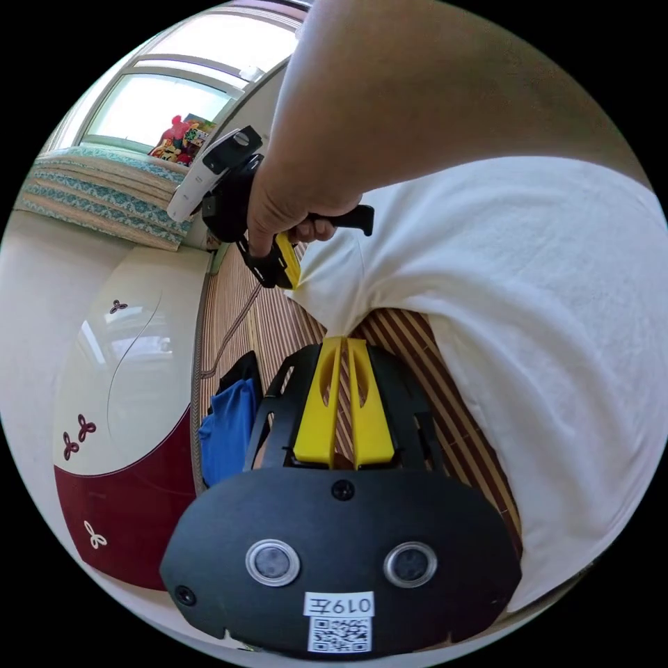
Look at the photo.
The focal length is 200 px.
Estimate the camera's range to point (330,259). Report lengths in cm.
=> The z-distance from the camera to point (330,259) is 30.6 cm.
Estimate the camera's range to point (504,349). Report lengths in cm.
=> The z-distance from the camera to point (504,349) is 12.2 cm.
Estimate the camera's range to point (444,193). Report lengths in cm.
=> The z-distance from the camera to point (444,193) is 17.6 cm.
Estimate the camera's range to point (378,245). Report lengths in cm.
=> The z-distance from the camera to point (378,245) is 23.5 cm.
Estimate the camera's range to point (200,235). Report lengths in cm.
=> The z-distance from the camera to point (200,235) is 126.3 cm.
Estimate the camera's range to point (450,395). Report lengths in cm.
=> The z-distance from the camera to point (450,395) is 15.8 cm.
